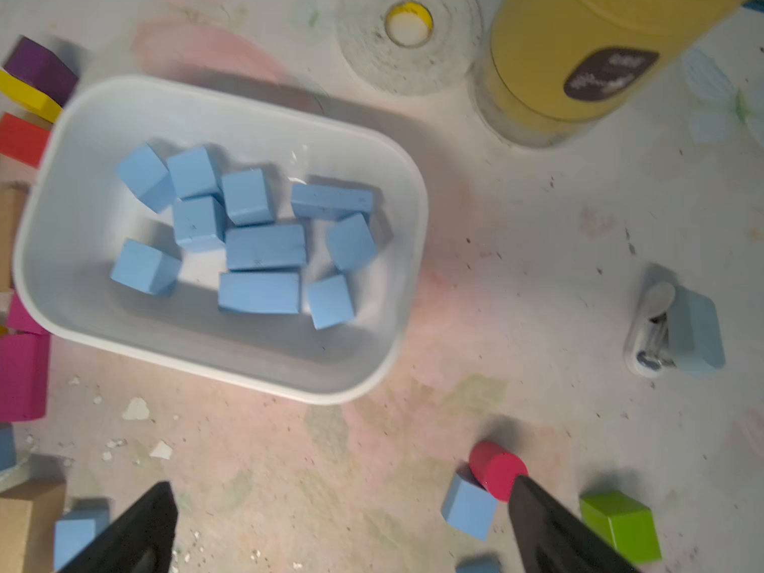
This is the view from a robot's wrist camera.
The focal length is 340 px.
Operator: The blue brick at (351, 244): how wide?
Robot: 3.2cm.
